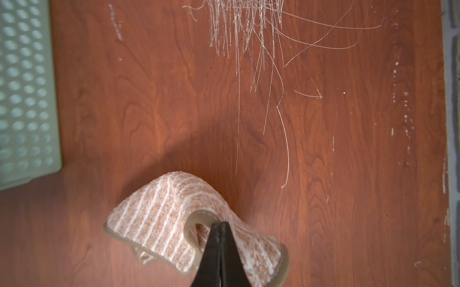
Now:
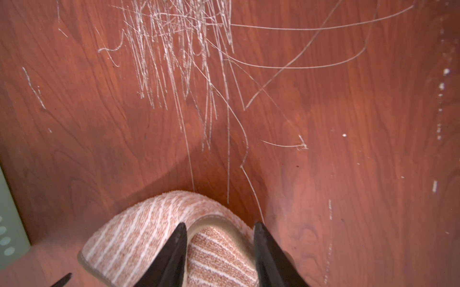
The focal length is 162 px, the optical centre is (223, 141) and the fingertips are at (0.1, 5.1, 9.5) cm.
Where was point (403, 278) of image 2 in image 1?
[375, 196]
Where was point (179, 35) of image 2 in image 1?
[246, 10]
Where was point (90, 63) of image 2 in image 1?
[173, 13]
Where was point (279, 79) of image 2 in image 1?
[308, 51]
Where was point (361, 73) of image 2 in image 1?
[355, 56]
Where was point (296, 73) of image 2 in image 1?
[318, 50]
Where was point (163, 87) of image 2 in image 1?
[228, 42]
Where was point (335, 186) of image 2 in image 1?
[337, 127]
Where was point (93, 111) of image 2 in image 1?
[166, 49]
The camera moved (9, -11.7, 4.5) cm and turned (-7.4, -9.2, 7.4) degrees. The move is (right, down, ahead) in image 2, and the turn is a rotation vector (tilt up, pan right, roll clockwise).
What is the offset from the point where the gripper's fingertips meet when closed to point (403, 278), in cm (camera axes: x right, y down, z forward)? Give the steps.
Match in image 1: (375, 196)
Lens distortion: small
Corrected for the turn = (375, 196) rotated by (7.4, 9.2, -7.4) degrees = (433, 157)
Shift in y = 157 - 278 = -121 px
Pixels from centre = 157 - 141 = 16 px
Depth = (focal length · move down - pixels from centre · move ahead) / shift = (162 · (-11.7) - 16 · 4.5) / (-121) = (-1895.4 - 72) / (-121) = -1967.4 / (-121) = 16.3 cm
Right of the camera ≈ 18.3 cm
Down from the camera ≈ 12.9 cm
From the fingertips = (right, down, depth) - fingertips = (18.3, 12.9, 16.3) - (0.1, 5.1, 9.5) = (18.2, 7.8, 6.8) cm
Between the fingers? no
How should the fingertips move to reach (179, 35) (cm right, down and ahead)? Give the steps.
Match in image 1: (246, 10)
Lens distortion: small
Corrected for the turn = (246, 10) rotated by (7.4, 9.2, -7.4) degrees = (257, -38)
Shift in x = 257 - 179 = 78 px
Pixels from centre = 257 - 223 = 34 px
Depth = (focal length · move right - pixels from centre · move ahead) / shift = (162 · 9 - 34 · 4.5) / 78 = (1458 - 153) / 78 = 1305 / 78 = 16.7 cm
Right of the camera ≈ -4.5 cm
Down from the camera ≈ -10.2 cm
From the fingertips = (right, down, depth) - fingertips = (-4.5, -10.2, 16.7) - (0.1, 5.1, 9.5) = (-4.6, -15.3, 7.2) cm
Between the fingers? no
